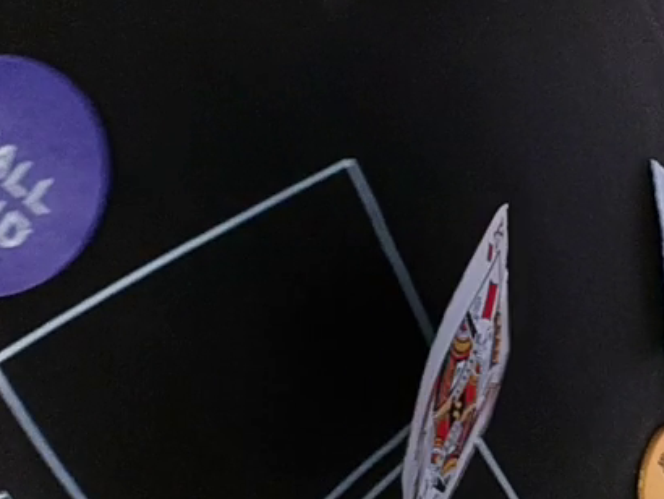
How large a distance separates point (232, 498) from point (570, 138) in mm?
155

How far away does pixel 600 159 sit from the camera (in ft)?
0.61

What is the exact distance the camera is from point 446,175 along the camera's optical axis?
0.487 feet

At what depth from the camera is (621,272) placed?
0.19 m

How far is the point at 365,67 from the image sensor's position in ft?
0.45

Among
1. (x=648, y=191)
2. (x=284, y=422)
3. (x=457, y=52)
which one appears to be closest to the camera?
(x=284, y=422)

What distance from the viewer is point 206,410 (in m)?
0.11

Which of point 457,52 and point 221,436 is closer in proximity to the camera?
point 221,436

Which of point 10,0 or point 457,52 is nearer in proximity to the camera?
point 10,0

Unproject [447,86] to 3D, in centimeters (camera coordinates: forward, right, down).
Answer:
(15.0, 3.2, -4.6)

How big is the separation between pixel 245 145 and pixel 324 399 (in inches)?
2.42

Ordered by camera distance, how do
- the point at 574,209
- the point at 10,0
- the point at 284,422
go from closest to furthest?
the point at 10,0
the point at 284,422
the point at 574,209

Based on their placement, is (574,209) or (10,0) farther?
(574,209)

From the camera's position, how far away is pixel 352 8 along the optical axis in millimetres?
135

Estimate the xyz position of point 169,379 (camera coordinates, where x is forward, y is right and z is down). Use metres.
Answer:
(0.111, -0.035, 0.027)

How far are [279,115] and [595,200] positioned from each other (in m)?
0.12

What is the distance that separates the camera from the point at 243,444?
11.8 cm

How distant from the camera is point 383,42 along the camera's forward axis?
5.50 inches

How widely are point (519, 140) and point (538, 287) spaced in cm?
4.7

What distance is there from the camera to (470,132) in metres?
0.15

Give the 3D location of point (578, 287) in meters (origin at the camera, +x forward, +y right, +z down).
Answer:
(0.176, 0.084, 0.013)

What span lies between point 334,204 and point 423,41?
5.6cm

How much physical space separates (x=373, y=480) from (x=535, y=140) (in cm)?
11.5
